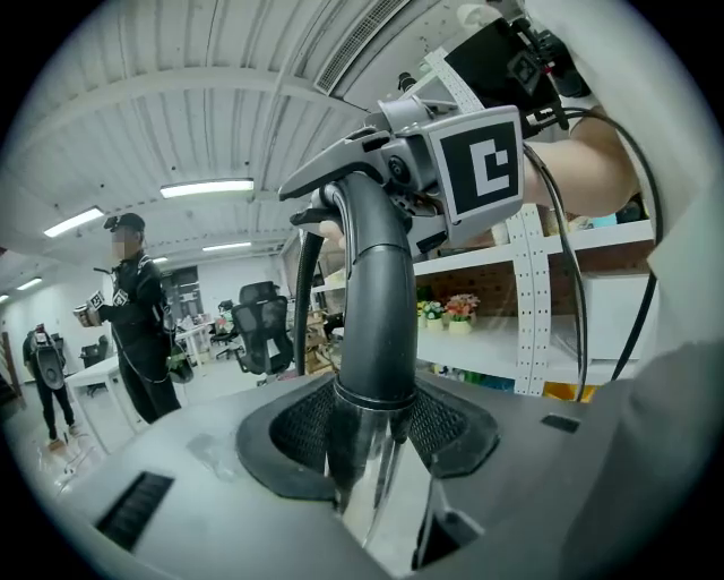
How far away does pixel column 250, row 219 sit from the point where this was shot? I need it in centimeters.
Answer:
Roughly 326.6 centimeters from the viewpoint.
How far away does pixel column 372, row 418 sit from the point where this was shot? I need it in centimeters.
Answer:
Roughly 7.1 centimeters from the viewpoint.
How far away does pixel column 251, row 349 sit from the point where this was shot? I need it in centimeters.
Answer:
Roughly 131.0 centimeters from the viewpoint.
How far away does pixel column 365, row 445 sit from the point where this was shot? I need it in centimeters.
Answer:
Roughly 7.0 centimeters from the viewpoint.
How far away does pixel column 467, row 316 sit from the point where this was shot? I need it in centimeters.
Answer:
Roughly 86.5 centimeters from the viewpoint.
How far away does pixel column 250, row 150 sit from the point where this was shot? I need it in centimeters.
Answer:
Roughly 153.5 centimeters from the viewpoint.
